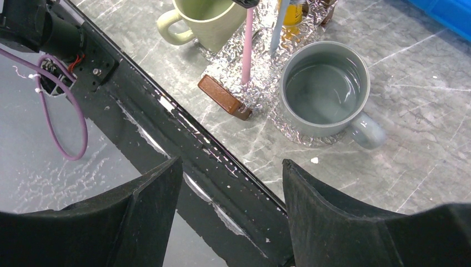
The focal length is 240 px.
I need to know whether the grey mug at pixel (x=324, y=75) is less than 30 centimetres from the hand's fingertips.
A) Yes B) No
A
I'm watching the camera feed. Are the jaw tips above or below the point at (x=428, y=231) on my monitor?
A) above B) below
A
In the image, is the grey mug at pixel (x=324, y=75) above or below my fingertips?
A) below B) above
B
